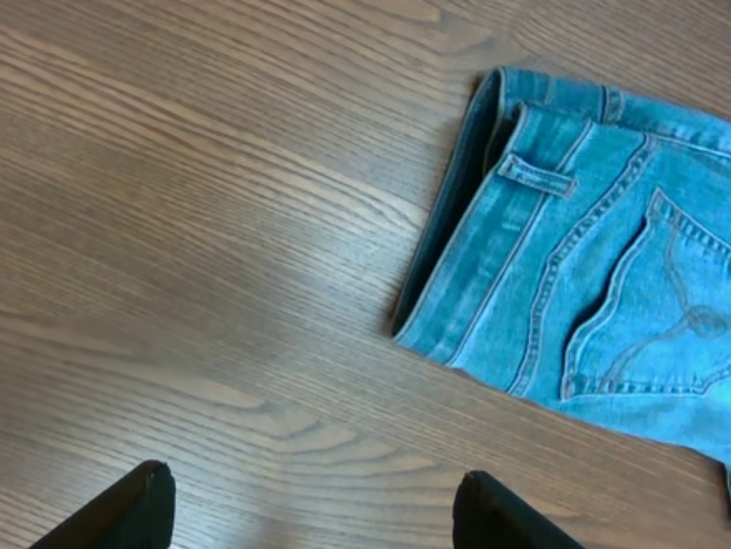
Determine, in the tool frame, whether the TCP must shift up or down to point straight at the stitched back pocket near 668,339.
Down
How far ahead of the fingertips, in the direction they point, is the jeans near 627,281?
About 23.7 centimetres
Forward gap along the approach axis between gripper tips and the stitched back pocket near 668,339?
About 23.1 centimetres
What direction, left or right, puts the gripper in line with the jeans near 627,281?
Right
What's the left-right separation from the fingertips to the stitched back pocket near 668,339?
Right 22.8 centimetres
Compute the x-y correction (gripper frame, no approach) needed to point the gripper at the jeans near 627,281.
Right 19.4 centimetres and down 6.5 centimetres
